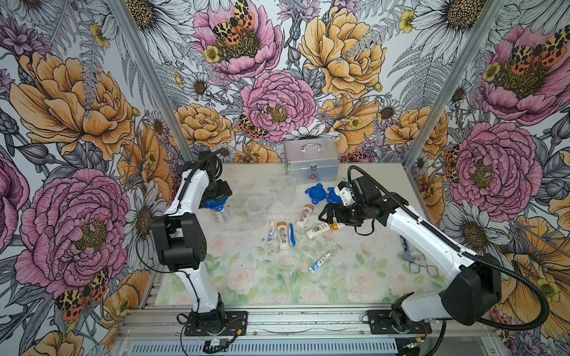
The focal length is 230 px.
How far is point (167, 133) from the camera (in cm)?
103.9
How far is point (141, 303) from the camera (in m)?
0.843
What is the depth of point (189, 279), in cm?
55.8
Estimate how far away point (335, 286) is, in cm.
83.5
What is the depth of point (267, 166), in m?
1.260
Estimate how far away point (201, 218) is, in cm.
102.5
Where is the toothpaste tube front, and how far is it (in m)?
(314, 266), 0.871 m
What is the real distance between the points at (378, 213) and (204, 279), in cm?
49.1
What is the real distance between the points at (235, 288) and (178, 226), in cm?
41.8
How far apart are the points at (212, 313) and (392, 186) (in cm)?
60.5
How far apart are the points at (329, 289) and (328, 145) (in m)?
0.648
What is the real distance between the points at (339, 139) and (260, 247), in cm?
65.5
